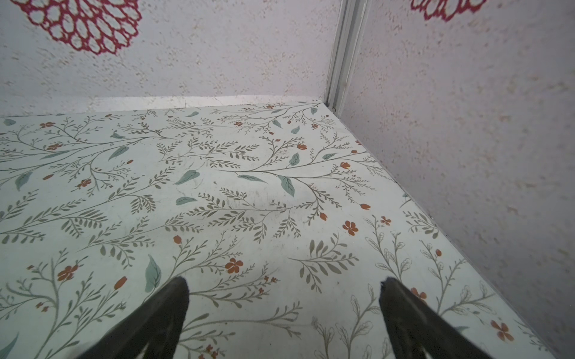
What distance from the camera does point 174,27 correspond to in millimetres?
357

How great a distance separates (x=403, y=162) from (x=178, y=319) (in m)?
0.36

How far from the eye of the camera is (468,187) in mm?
251

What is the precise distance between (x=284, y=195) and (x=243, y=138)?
0.445ft

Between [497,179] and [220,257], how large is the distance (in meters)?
0.31

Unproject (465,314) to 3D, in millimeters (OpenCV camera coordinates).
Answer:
(151, 111, 169)

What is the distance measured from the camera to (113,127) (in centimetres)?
33.0

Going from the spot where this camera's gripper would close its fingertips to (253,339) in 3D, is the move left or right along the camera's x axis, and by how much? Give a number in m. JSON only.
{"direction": "left", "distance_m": 0.023}

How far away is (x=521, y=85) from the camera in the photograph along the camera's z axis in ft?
0.65

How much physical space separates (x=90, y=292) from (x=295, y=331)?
166mm

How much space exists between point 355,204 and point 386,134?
18.9 cm

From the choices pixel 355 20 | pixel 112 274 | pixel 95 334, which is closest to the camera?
pixel 95 334

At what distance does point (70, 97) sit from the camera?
1.229ft

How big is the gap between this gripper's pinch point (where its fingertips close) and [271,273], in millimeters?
95

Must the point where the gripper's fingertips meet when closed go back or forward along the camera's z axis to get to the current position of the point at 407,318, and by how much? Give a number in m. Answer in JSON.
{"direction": "back", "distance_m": 0.019}

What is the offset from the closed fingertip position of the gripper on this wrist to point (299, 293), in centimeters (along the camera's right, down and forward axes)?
(1.3, 4.5, 7.7)

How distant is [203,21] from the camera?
362 mm

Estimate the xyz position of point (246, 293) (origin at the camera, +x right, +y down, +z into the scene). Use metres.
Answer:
(-0.033, 0.094, 0.169)

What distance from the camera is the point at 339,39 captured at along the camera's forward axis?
42.3 cm

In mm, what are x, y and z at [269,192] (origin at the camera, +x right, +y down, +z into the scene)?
(-21, 22, 251)

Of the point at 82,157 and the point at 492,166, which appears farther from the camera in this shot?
the point at 82,157

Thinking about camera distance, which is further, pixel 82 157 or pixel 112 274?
pixel 82 157

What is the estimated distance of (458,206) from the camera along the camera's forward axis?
0.27 metres

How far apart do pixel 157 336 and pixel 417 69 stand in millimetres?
388

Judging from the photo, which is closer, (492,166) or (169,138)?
(492,166)

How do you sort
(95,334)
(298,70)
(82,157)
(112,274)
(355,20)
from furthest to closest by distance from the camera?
(298,70) → (355,20) → (82,157) → (112,274) → (95,334)

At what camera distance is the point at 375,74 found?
14.86 inches
